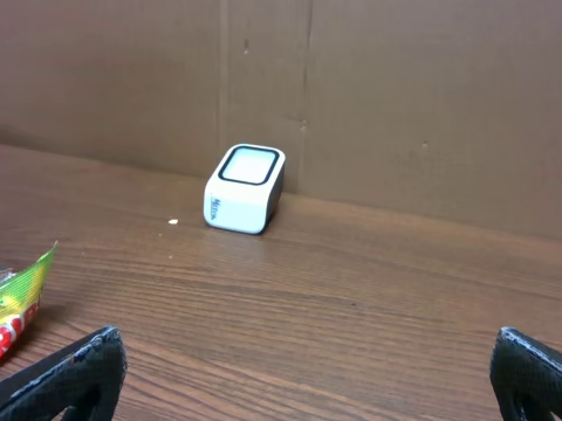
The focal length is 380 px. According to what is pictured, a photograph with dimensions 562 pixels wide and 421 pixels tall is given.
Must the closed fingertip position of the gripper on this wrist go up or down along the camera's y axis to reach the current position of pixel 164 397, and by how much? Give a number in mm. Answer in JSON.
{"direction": "down", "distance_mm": 107}

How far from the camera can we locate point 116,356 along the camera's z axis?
3.74 inches

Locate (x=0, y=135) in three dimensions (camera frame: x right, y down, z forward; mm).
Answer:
(-580, -157, 822)

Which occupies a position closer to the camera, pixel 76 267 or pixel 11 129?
pixel 76 267

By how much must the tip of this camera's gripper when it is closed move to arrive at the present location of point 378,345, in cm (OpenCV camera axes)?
(8.5, 9.2, 25.4)

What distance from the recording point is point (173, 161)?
721mm

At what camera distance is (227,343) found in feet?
1.126

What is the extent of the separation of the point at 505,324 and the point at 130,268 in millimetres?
412

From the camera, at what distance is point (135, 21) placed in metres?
0.639

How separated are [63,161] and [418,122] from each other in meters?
0.644

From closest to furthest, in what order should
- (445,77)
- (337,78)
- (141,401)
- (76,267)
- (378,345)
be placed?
(141,401)
(378,345)
(76,267)
(445,77)
(337,78)

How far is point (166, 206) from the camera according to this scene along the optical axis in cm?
59.1

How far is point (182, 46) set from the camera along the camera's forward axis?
2.067ft

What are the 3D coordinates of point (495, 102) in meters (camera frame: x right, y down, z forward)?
(0.306, -0.154, 0.518)

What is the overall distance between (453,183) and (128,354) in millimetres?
501

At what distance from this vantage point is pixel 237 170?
1.783ft

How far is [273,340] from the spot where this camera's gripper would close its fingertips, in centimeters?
26.8

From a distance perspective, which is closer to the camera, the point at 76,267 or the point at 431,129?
the point at 76,267

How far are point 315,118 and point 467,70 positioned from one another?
9.14 inches

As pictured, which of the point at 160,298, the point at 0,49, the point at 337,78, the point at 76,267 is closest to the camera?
the point at 160,298

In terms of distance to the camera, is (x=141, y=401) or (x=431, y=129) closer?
(x=141, y=401)

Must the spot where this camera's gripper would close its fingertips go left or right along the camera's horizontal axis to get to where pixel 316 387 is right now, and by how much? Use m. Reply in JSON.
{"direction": "right", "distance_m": 0.023}

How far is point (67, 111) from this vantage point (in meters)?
0.751

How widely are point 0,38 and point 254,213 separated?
0.624 meters

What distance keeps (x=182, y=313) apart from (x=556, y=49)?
1.851 feet

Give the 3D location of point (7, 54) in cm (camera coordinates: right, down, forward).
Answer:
(-51.3, -29.4, 74.3)

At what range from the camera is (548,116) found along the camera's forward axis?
0.504 meters
